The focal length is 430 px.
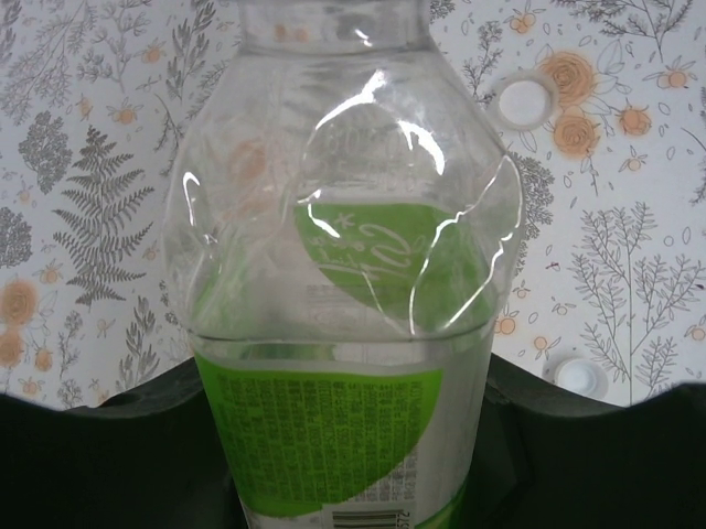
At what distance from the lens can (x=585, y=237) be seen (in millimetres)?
294

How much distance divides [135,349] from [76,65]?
26.4cm

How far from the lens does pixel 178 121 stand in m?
0.364

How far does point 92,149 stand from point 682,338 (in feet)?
1.575

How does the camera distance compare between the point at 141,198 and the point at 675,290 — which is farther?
the point at 141,198

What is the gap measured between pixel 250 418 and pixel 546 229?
11.07 inches

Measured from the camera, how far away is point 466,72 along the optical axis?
0.318 meters

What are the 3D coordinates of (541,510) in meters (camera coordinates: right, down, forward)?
(0.028, 0.036, 0.062)

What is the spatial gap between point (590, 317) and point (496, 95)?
17.0cm

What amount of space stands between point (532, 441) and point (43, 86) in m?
0.492

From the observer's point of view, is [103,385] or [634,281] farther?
[103,385]

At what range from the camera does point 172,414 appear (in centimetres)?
6.6

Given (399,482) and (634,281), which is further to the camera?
(634,281)

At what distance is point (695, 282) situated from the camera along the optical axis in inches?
11.00

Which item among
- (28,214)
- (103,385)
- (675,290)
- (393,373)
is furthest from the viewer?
(28,214)

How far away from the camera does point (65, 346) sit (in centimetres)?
37.0

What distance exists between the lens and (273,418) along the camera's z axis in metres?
0.068

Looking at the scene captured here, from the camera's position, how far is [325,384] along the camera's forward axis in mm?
64

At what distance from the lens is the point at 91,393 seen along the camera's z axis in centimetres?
36.2

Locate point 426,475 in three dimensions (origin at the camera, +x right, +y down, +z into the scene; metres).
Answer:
(0.014, 0.037, 0.075)

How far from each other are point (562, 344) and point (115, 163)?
38.5 centimetres

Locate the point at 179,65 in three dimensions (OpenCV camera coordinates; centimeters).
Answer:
(-14.5, -17.1, 36.7)

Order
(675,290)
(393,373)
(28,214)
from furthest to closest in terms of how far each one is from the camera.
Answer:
(28,214) → (675,290) → (393,373)
